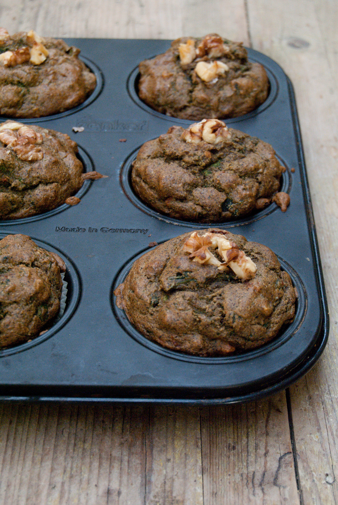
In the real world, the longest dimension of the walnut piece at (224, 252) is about 2.9 cm.
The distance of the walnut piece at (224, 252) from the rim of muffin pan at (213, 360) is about 4.1 cm.
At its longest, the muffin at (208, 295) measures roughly 7.0 cm.
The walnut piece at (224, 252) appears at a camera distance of 26.8 cm.
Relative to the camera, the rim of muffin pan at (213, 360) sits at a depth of 26.2 cm.
